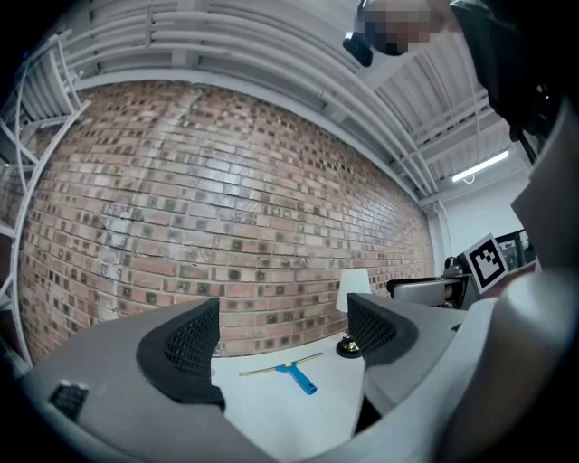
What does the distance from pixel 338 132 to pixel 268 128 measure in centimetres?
90.3

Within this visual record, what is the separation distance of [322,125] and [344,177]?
62.1 centimetres

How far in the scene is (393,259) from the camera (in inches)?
45.80

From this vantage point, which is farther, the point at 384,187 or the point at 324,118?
the point at 384,187

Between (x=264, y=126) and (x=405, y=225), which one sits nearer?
(x=264, y=126)

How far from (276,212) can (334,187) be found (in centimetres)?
52.3

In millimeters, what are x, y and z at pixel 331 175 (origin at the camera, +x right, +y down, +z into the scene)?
(308, -410, 958)

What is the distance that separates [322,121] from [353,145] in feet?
1.46

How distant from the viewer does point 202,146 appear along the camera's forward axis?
0.55 m

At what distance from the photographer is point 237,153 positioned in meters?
0.64

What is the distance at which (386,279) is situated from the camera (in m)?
1.02

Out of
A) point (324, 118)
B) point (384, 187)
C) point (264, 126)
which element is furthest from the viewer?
point (384, 187)

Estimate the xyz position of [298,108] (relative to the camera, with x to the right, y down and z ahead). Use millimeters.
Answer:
(73, -1157, 1030)

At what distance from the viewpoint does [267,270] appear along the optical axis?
573mm

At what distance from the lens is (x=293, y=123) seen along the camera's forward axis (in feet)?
3.04

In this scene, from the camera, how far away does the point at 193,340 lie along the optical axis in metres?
0.05

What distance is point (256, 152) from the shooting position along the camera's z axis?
2.275ft

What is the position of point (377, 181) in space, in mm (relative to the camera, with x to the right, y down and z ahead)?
(1027, -582, 1397)

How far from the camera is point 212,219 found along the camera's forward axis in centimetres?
51.3

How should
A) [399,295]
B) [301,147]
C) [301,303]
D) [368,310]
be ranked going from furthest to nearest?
1. [301,147]
2. [301,303]
3. [399,295]
4. [368,310]

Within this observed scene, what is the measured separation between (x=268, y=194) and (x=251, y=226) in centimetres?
19.0

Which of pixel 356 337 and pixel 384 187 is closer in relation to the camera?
pixel 356 337

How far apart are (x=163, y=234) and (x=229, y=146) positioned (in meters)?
0.54
